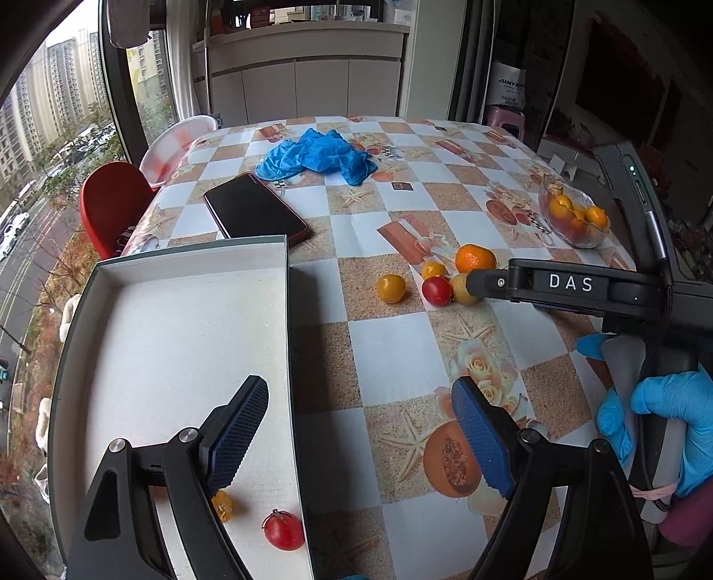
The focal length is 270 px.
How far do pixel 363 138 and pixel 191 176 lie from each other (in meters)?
0.297

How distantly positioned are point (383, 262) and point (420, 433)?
0.488 ft

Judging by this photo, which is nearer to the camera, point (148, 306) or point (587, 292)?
point (587, 292)

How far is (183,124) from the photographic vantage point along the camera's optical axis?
83.2cm

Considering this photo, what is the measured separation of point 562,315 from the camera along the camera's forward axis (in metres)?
0.220

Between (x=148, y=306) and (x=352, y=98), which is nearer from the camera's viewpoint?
(x=148, y=306)

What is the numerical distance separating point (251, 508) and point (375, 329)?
0.152 m

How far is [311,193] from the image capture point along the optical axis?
12.04 inches

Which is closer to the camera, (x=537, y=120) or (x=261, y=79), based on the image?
(x=261, y=79)

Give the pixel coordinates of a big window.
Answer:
(54,147)

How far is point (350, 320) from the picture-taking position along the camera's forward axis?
20.8 cm

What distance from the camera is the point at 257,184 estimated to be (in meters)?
0.302

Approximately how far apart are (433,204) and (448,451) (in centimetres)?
26.6

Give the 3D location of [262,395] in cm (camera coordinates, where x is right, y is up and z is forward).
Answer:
(-4.1, -3.9, 10.8)

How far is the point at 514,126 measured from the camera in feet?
4.205

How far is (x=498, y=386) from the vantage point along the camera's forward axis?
18.0cm

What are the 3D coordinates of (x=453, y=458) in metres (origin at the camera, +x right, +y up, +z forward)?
(0.061, -0.099, 0.151)

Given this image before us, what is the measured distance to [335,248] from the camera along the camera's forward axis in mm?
251
